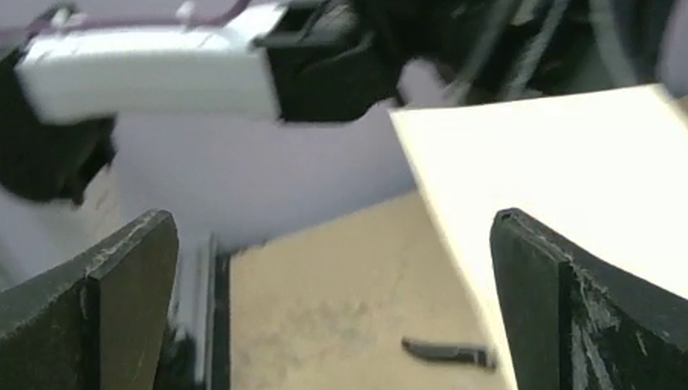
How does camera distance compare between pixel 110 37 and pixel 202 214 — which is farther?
pixel 202 214

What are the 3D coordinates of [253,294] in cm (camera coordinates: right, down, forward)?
(-11.9, 12.8, 87.7)

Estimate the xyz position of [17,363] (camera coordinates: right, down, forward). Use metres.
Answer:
(-0.038, 0.020, 0.078)

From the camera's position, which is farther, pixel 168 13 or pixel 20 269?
pixel 20 269

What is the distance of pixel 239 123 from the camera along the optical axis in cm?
88.8

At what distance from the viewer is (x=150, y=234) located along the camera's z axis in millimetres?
131

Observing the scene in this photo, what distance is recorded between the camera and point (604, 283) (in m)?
0.09

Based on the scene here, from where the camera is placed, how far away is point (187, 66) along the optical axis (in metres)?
0.41

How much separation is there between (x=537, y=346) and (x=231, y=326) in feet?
2.48

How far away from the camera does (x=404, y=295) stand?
78.7 cm

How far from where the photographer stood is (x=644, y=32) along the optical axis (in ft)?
0.91

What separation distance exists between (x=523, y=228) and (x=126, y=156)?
2.745 feet

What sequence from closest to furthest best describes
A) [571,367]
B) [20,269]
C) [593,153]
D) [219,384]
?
[571,367]
[593,153]
[219,384]
[20,269]

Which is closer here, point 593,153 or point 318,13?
point 593,153

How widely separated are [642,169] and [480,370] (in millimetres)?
479

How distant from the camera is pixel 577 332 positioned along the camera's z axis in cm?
9.9

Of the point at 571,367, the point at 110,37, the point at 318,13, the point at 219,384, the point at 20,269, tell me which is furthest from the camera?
the point at 20,269

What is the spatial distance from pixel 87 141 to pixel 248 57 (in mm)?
176

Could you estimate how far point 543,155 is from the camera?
25.2 centimetres

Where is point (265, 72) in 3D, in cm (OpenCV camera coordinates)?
(-4.7, -7.3, 39.3)

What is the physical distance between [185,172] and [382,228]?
28.4cm

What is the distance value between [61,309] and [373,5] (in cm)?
29.3

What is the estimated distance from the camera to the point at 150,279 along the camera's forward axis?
0.419 ft
